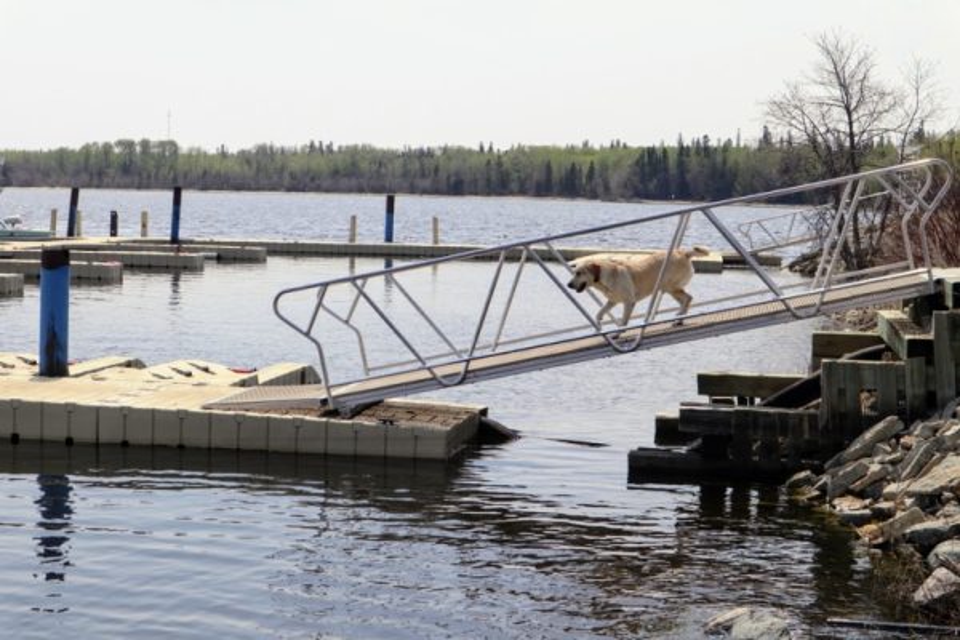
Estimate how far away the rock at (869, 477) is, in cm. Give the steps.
Opposite edges: (856, 493), (885, 464)
True size ≈ 35.0 cm
Apparent size = sqrt((885 - 856)^2 + (493 - 464)^2) = 41 px
Focal length ≈ 1700 px
Depth = focal length * true size / apparent size = 1700 * 35.0 / 41 = 1451.2 cm
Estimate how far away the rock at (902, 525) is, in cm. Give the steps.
Opposite edges: (881, 536), (920, 510)
True size ≈ 36.0 cm
Apparent size = sqrt((920 - 881)^2 + (536 - 510)^2) = 47 px
Depth = focal length * true size / apparent size = 1700 * 36.0 / 47 = 1302.1 cm
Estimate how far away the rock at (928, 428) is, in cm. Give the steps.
Opposite edges: (911, 433), (946, 423)
True size ≈ 32.0 cm
Apparent size = sqrt((946 - 911)^2 + (433 - 423)^2) = 36 px
Depth = focal length * true size / apparent size = 1700 * 32.0 / 36 = 1511.1 cm
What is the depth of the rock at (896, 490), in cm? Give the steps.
Opposite edges: (881, 491), (905, 491)
True size ≈ 19.4 cm
Apparent size = 905 - 881 = 24 px
Depth = focal length * true size / apparent size = 1700 * 19.4 / 24 = 1374.2 cm
